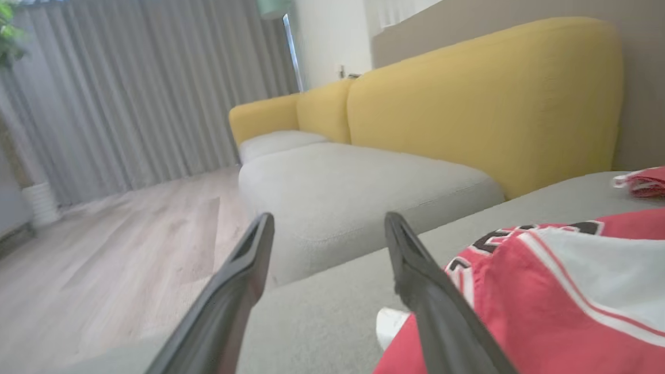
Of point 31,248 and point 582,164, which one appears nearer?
point 582,164

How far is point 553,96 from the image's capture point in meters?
0.612

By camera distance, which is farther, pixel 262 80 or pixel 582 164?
pixel 262 80

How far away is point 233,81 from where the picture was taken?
325.1 cm

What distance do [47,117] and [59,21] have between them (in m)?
0.961

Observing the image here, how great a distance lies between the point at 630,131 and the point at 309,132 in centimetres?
194.1

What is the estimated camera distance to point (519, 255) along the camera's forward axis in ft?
0.722

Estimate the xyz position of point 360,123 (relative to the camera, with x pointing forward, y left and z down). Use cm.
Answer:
(147.3, -14.7, -32.5)

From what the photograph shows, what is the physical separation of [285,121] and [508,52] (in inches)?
86.91

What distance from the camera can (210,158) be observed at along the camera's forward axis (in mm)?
3328

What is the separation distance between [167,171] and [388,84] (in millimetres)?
2960

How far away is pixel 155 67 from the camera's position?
296.9 centimetres

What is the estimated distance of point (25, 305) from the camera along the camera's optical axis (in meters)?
1.099

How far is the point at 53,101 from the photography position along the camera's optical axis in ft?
8.925

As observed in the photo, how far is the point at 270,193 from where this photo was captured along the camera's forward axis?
84.7cm

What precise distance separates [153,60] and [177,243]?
8.111 feet

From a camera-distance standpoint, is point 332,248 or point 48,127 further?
point 48,127

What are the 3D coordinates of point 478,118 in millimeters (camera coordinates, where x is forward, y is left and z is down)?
(769, -394, -184)

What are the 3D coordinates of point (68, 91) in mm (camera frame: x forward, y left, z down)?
(2753, 2700, -987)

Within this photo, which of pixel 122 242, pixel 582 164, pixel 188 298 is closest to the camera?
pixel 582 164

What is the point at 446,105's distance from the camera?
0.871m

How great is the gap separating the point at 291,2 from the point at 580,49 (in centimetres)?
306.8

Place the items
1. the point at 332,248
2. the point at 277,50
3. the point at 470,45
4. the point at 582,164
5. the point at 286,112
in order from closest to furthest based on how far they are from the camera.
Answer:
the point at 332,248
the point at 582,164
the point at 470,45
the point at 286,112
the point at 277,50
